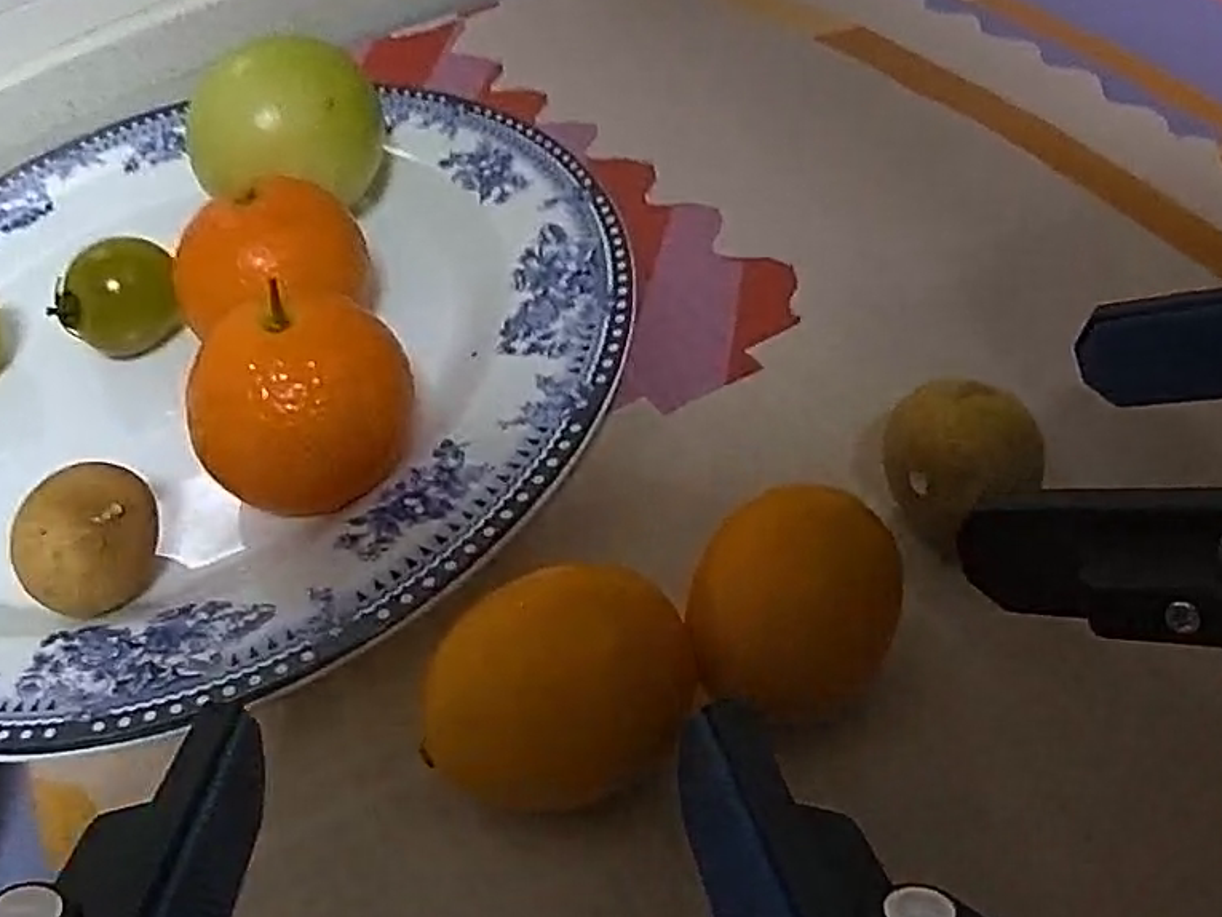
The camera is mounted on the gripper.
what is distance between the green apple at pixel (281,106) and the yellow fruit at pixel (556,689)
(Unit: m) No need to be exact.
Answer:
Approximately 0.16 metres.
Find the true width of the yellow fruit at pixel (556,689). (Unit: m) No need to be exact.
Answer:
About 0.04 metres across.
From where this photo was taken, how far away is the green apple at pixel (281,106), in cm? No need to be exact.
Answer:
It's 21 centimetres away.
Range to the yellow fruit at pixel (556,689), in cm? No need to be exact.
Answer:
Close to 12 centimetres.
